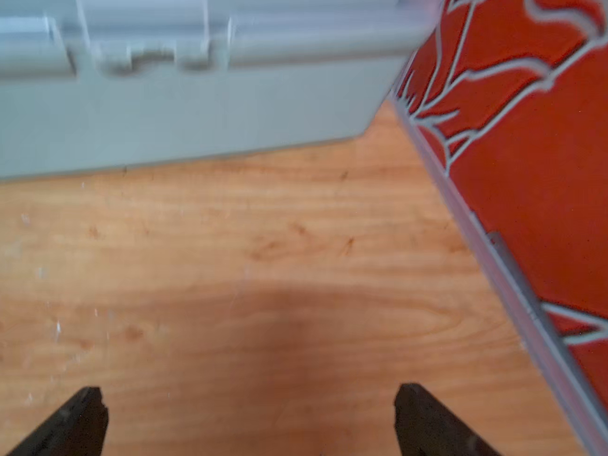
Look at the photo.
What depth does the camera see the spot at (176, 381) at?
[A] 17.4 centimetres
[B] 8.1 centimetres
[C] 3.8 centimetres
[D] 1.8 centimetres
[A] 17.4 centimetres
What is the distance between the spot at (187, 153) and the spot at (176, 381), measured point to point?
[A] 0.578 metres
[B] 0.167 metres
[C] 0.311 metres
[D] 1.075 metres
[B] 0.167 metres
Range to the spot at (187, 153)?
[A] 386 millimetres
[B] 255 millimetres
[B] 255 millimetres
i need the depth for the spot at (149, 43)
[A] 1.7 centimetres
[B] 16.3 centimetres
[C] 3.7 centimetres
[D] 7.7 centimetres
[B] 16.3 centimetres
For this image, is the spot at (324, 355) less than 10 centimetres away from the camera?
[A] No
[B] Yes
[A] No
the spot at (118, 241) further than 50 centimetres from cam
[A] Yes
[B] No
[B] No
